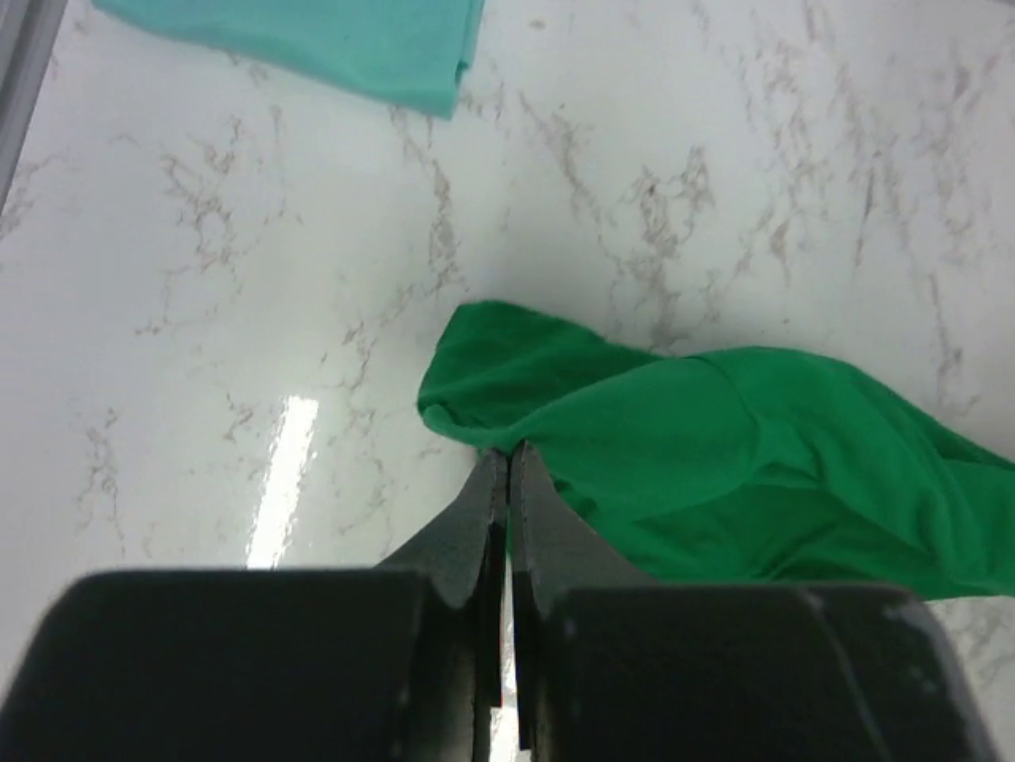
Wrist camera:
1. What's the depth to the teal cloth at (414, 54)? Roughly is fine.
405 millimeters.
